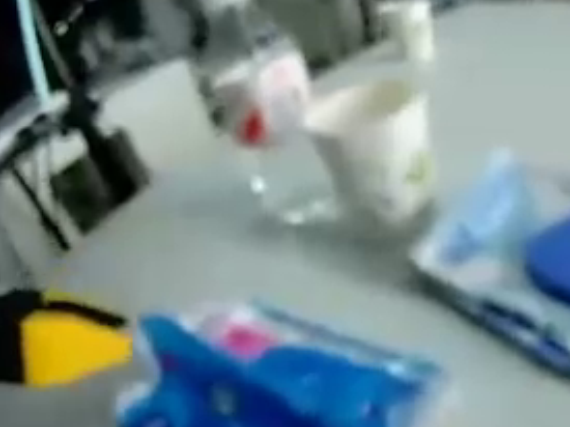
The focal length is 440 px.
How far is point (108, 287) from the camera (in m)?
0.33
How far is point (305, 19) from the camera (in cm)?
336.9
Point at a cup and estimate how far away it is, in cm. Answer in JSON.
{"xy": [367, 129], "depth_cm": 20.2}
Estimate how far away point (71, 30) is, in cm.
351.0
